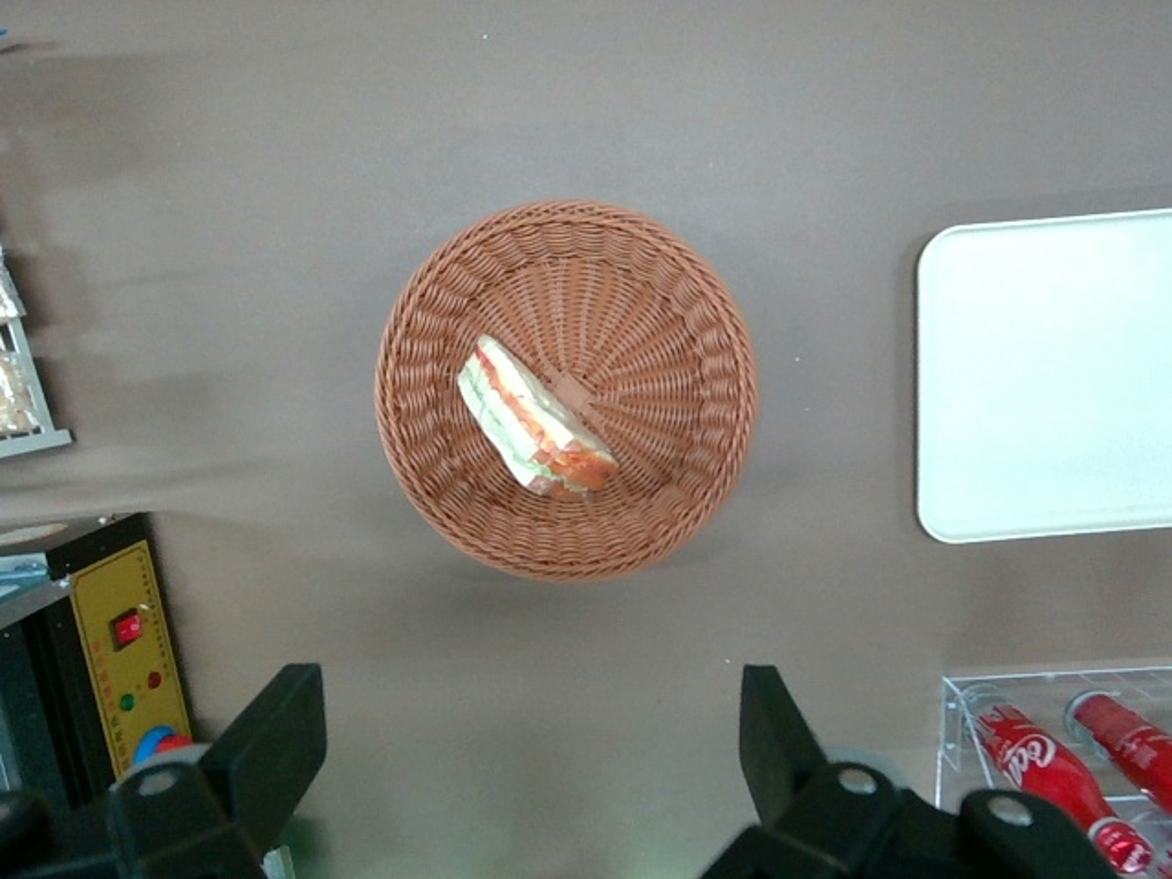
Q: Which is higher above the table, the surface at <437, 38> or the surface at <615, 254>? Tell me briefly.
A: The one that's higher is the surface at <615, 254>.
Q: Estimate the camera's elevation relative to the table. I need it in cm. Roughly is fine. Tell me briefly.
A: The camera is 60 cm above the table.
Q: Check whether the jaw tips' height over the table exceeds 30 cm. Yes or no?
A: Yes
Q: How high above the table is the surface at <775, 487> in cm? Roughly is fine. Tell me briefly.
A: Measured up from the table, the surface at <775, 487> is at 0 cm.
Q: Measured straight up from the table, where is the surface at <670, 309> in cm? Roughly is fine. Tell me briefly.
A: Relative to the table, the height of the surface at <670, 309> is 2 cm.
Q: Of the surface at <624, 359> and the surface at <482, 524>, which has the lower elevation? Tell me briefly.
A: The one that's lower is the surface at <624, 359>.
